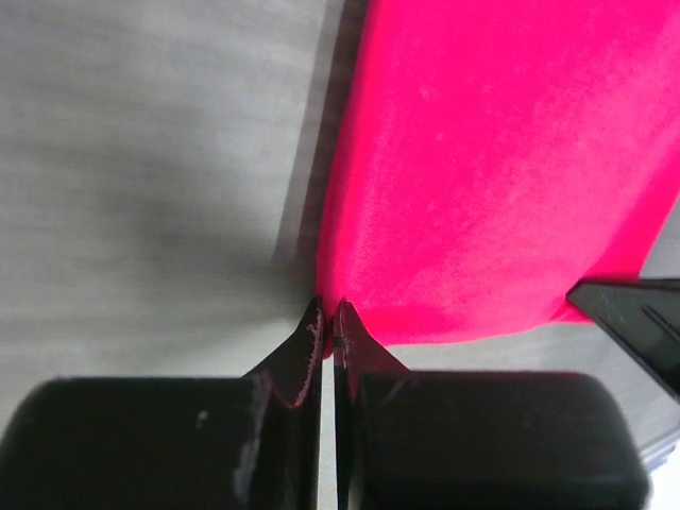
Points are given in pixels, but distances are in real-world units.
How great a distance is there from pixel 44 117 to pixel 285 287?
0.270 feet

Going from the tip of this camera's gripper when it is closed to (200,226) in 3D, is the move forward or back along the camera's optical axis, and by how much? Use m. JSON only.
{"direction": "back", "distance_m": 0.028}

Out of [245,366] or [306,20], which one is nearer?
[306,20]

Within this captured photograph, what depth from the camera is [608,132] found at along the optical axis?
0.610 ft

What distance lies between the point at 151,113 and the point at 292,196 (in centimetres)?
4.7

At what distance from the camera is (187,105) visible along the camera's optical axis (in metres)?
0.107

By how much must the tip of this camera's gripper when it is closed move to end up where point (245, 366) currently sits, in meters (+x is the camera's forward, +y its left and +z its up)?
(0.001, 0.031, -0.021)

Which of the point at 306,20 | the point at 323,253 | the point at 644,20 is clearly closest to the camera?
the point at 306,20

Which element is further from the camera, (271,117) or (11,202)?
(271,117)

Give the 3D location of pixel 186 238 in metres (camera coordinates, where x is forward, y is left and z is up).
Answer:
(0.120, 0.045, 0.005)

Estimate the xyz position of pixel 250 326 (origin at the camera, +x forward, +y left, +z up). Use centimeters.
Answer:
(14.5, 3.2, -2.4)

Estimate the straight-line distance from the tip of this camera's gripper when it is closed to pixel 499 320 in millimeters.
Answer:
104

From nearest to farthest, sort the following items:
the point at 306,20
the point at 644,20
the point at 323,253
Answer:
the point at 306,20
the point at 323,253
the point at 644,20

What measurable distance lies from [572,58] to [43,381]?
0.207m

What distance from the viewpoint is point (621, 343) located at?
0.765ft

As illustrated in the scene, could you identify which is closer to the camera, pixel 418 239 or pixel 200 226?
pixel 200 226

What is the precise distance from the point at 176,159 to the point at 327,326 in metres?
0.061

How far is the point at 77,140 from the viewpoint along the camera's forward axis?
9.7 centimetres

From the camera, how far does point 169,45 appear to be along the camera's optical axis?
0.099 metres

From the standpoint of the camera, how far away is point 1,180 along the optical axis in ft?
0.305

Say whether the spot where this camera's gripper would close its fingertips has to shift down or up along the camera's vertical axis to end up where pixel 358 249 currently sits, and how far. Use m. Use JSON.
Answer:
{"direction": "up", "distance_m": 0.021}

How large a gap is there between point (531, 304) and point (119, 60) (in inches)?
8.19

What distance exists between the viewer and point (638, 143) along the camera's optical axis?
199 millimetres

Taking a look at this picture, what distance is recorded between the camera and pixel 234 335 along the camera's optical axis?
5.62 inches

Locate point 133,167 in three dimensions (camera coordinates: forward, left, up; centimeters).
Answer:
(10.6, 5.3, 2.3)

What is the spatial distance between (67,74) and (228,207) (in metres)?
0.049

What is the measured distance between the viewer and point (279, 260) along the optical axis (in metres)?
0.140
